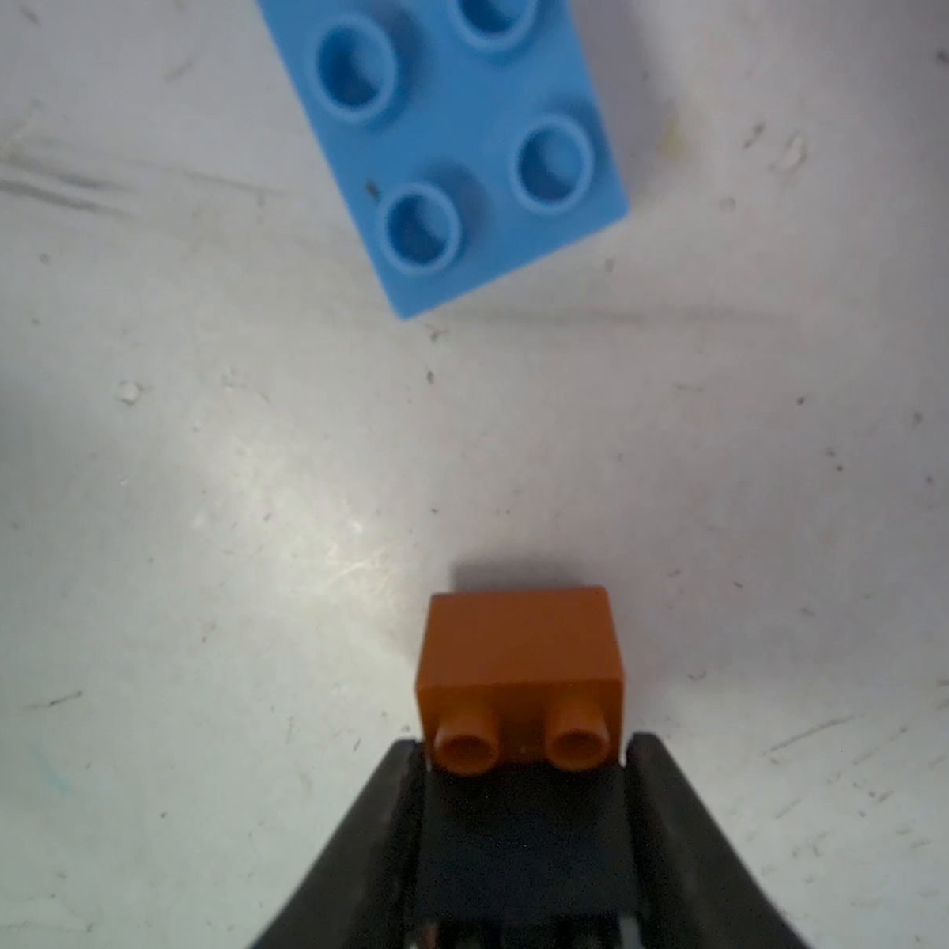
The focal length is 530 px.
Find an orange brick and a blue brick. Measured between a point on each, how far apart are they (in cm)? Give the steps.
Orange brick: pixel (523, 648), depth ~ 8.4 cm
Blue brick: pixel (469, 147), depth ~ 6.2 cm
Gap across the image ~ 6.1 cm
Depth gap = 8.4 - 6.2 = 2.2 cm
Straight-line distance = sqrt(gap across the image**2 + depth gap**2) = sqrt(6.1**2 + 2.2**2) = 6.5 cm
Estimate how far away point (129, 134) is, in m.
0.08
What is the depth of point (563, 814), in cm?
7.6
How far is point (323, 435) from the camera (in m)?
0.09
